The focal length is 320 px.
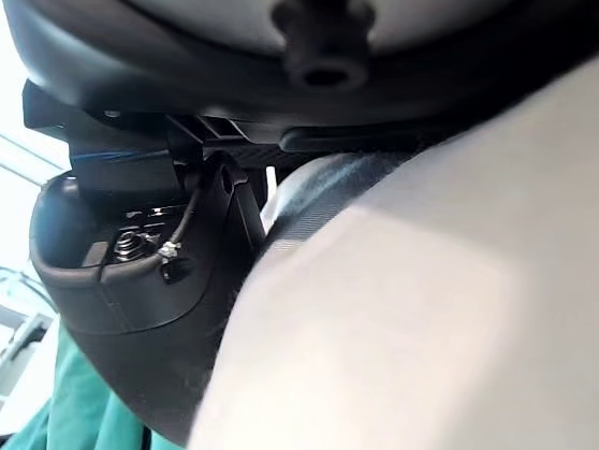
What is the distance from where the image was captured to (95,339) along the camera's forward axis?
0.182 ft

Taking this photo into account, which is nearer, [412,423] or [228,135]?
[412,423]

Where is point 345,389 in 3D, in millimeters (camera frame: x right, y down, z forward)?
(6, 20, 40)

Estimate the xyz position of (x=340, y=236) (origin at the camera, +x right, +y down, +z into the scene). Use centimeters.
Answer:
(0.7, 0.2, 5.5)

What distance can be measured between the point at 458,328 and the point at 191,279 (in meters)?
0.041

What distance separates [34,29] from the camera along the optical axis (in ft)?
0.132

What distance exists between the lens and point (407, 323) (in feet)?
0.136

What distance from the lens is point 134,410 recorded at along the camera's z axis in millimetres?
66

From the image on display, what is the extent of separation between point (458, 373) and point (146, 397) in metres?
0.058

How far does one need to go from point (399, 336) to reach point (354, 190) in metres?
0.033

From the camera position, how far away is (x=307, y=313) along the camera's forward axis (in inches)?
1.91

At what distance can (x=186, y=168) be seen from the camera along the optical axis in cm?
6.1

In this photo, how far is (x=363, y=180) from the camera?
0.219ft

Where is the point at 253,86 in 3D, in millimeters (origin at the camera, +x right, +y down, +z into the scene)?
(-7, -20, 46)

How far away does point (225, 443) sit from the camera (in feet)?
0.150

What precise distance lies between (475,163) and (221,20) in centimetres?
4.1

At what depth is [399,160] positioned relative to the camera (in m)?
0.065

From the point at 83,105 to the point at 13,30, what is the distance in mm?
12

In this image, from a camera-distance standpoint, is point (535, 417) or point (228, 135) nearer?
point (535, 417)
